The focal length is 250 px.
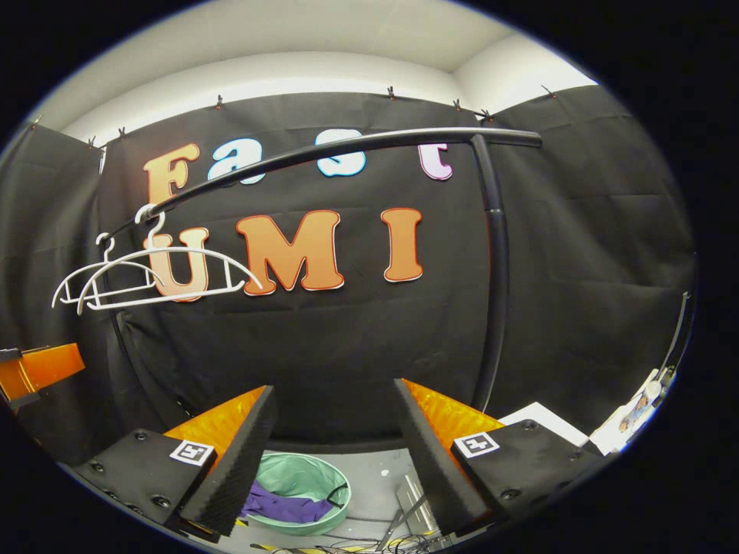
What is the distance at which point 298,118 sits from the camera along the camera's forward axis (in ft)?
2.644

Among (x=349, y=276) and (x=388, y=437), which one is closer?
(x=349, y=276)

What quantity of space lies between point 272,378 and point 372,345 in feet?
1.525

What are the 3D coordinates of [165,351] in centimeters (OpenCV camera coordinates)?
(-94.0, 40.2, 81.6)

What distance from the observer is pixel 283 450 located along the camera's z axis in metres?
1.056

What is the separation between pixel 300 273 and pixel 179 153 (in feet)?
2.602

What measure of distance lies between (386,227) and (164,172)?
960 mm

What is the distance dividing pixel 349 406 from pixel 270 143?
137.3 centimetres

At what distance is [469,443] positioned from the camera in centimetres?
7.0

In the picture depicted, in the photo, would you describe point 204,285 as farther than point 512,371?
No

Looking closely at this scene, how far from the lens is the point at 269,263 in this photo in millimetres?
824

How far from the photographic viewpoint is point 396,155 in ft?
2.982

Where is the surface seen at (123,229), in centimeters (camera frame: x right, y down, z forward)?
(-99.9, -24.3, 61.8)

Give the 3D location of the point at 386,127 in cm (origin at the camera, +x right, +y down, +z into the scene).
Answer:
(11.0, -75.2, 91.3)

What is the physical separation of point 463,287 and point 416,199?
46.6 cm

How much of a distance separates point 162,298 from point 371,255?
0.720m

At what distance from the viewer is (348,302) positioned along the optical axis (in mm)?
930

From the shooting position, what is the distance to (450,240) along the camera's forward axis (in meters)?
1.002

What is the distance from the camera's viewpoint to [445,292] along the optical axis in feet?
3.349

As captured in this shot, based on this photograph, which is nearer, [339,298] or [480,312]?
[339,298]

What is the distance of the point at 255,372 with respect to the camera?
0.906 meters
